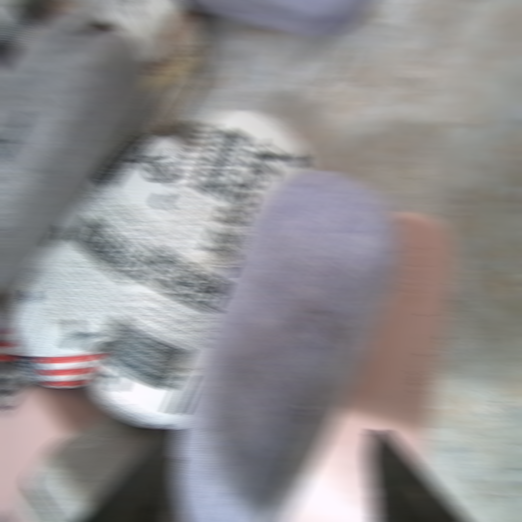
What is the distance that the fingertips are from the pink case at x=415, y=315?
approximately 0.075 meters
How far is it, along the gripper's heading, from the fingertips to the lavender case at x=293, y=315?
approximately 0.019 meters
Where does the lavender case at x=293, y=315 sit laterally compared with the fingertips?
right: 0.008 meters
